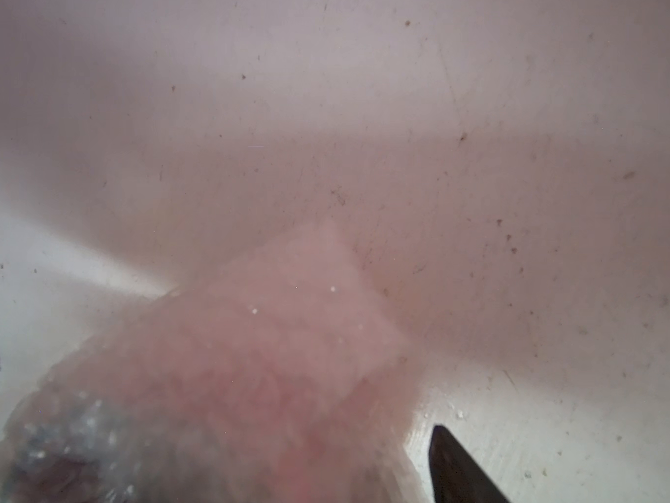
**From where this photo was taken, how far away is the spot at (225,118)?**
6 inches

**Does the spot at (24,152) appear deeper in the image than the spot at (619,227)? Answer yes or no.**
Yes

**How far away does the spot at (417,162) sit from the point where this was shot?**
5 inches

**Which one is more distant from the lens: the spot at (70,181) or the spot at (647,334)?**
The spot at (70,181)

**Camera-to-spot at (183,215) range?**
6 inches

